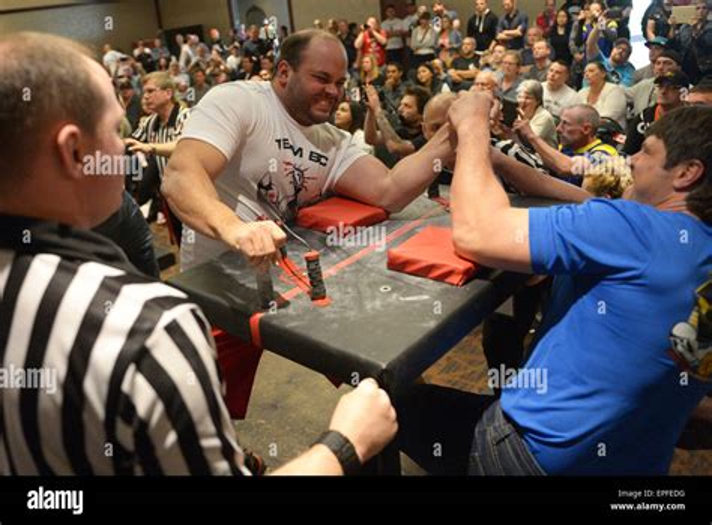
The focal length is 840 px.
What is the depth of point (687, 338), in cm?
145.1
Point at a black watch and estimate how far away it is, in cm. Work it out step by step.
Pixel: (341, 450)
Edges: (325, 432), (359, 471)
Apparent span = √((359 - 325)² + (471 - 432)²) = 52 px
True span ≈ 8.0 cm
Distance from the camera = focal length × true span / apparent span = 840 × 8.0 / 52 = 129.2 cm
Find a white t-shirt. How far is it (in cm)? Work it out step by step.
Pixel: (263, 158)
Edges: (184, 228), (326, 123)
Apparent span = √((326 - 184)² + (228 - 123)²) = 177 px
True span ≈ 43.5 cm
Distance from the camera = focal length × true span / apparent span = 840 × 43.5 / 177 = 206.4 cm
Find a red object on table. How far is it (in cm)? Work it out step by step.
Pixel: (340, 215)
Edges: (298, 216), (386, 212)
Apparent span = √((386 - 298)² + (216 - 212)²) = 88 px
True span ≈ 20.8 cm
Distance from the camera = focal length × true span / apparent span = 840 × 20.8 / 88 = 198.5 cm
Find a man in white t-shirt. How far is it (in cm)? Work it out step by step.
Pixel: (280, 156)
Edges: (168, 201), (445, 126)
Apparent span = √((445 - 168)² + (201 - 126)²) = 287 px
True span ≈ 70.1 cm
Distance from the camera = focal length × true span / apparent span = 840 × 70.1 / 287 = 205.2 cm
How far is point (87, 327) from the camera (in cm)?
110.8
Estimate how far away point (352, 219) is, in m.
1.94
